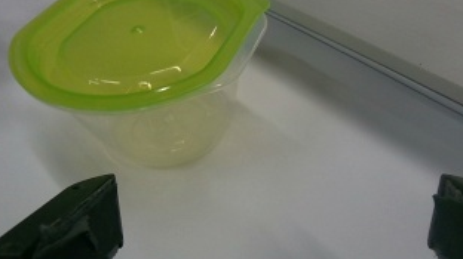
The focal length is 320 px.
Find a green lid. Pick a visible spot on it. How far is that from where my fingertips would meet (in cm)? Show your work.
Where the fingertips would meet: at (271, 185), depth ≈ 11.2 cm
Green lid: at (122, 49), depth ≈ 14.7 cm
Ahead = object depth - fingertip depth = 14.7 - 11.2 = 3.5 cm
Right of the fingertips ≈ -6.5 cm
Down from the fingertips ≈ -6.0 cm
Distance = √(ahead² + right² + down²) = √(3.5² + (-6.5)² + (-6.0)²) = 9.5 cm
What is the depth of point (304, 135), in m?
0.180
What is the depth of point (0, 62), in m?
0.237
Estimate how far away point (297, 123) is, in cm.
18.6
